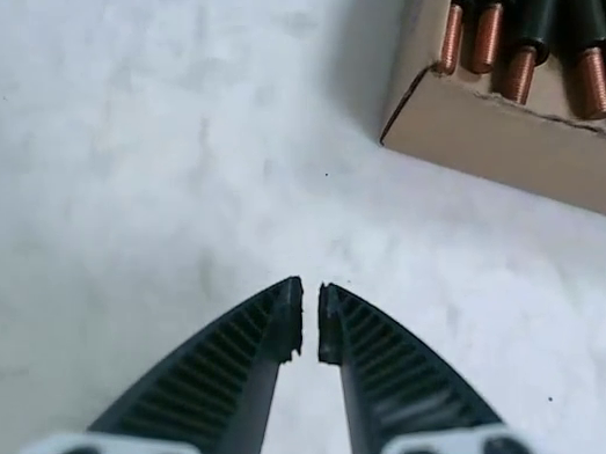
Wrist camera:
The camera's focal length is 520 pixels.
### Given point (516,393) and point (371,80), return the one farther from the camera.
Point (371,80).

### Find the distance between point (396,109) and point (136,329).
4 in.

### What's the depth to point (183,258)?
7 in.

